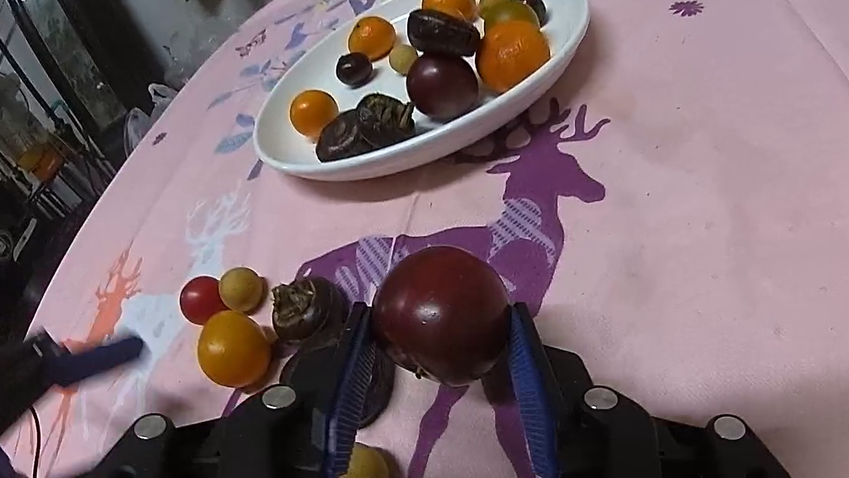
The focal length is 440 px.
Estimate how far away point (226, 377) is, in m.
0.178
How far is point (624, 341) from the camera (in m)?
0.142
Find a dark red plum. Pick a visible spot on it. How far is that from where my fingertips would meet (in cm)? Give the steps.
Where the fingertips would meet: at (445, 325), depth ≈ 12.9 cm
Dark red plum: at (441, 314), depth ≈ 10.6 cm
Forward = object depth − fingertip depth = 10.6 − 12.9 = -2.3 cm
Right of the fingertips ≈ -0.1 cm
Down from the fingertips ≈ -0.9 cm
Straight-line distance = √(forward² + right² + down²) = √((-2.3)² + (-0.1)² + (-0.9)²) = 2.5 cm
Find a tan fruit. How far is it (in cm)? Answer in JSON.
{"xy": [366, 477], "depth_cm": 12.8}
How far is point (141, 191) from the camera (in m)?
0.417
